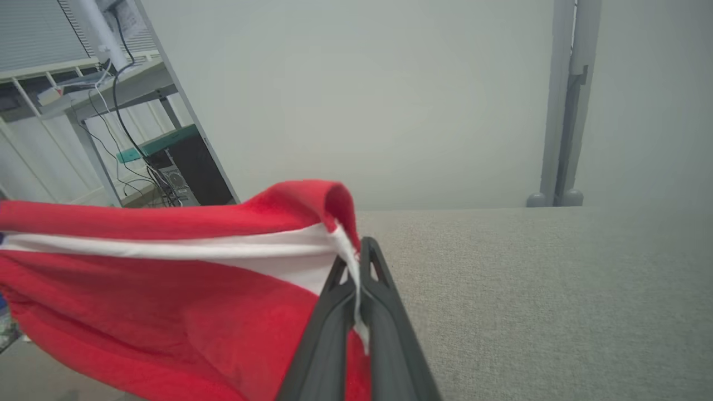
- Which one is closer to the lens, the surface at x=70, y=70 or the surface at x=574, y=85, in this image? Answer in a sentence.
- Of the surface at x=574, y=85 and the surface at x=70, y=70, the one nearer the lens is the surface at x=574, y=85.
- Depth of the surface at x=146, y=130 from the viewer in millimeters? Tell me briefly.
- The depth at the surface at x=146, y=130 is 2414 mm.
- How far is the surface at x=146, y=130 located from the surface at x=574, y=85 in millimeters? Answer in a sentence.
- The surface at x=146, y=130 and the surface at x=574, y=85 are 3039 mm apart.
- What depth does the camera see the surface at x=451, y=72 at in millimeters? Answer in a sentence.
- Looking through the camera, the surface at x=451, y=72 is about 564 mm away.
- whether the surface at x=213, y=189 is farther from the viewer than the surface at x=530, y=350
Answer yes or no.
- yes
- What is the distance between the surface at x=530, y=350 and the surface at x=451, y=72, measured point to point in millimeters? Answer in a sentence.
- The estimated distance from the surface at x=451, y=72 to the surface at x=530, y=350 is 545 mm.
- From the camera, how far is the surface at x=589, y=360 in millimeters? Answer in a sentence.
- The surface at x=589, y=360 appears at a camera distance of 201 mm.
